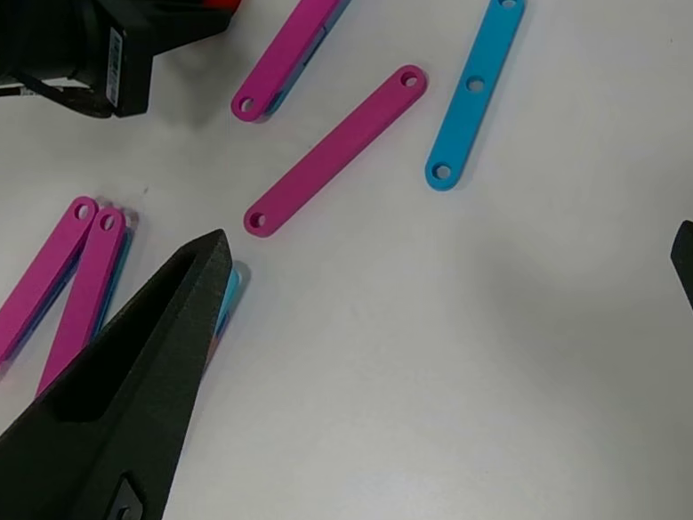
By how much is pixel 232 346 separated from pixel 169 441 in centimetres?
22.6

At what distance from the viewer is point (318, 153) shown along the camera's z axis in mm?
319

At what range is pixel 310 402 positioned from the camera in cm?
29.7

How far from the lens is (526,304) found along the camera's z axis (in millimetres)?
273

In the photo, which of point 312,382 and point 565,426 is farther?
point 312,382

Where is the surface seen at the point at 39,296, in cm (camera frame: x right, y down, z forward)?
(-17.6, 2.1, 35.3)

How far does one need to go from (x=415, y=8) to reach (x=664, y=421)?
0.828 ft

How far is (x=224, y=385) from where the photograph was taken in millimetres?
314

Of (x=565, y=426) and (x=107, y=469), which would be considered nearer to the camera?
(x=107, y=469)

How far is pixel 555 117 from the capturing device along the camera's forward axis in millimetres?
289

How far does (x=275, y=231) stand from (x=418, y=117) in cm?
10.0

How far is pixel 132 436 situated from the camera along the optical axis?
8.3cm

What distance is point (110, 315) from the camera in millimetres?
347

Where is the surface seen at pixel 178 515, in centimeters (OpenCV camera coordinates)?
(-8.6, 13.2, 30.7)

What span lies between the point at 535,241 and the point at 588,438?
0.313 ft

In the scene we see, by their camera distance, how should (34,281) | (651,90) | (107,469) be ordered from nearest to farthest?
(107,469) < (651,90) < (34,281)

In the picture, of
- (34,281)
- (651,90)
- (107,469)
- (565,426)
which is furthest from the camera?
(34,281)

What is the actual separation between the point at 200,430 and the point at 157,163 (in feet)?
0.521

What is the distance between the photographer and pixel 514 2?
0.307 meters

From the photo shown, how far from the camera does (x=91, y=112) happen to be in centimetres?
30.4

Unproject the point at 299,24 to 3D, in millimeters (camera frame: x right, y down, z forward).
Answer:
(-26, -133, 334)

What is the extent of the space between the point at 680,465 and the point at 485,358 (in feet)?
0.317
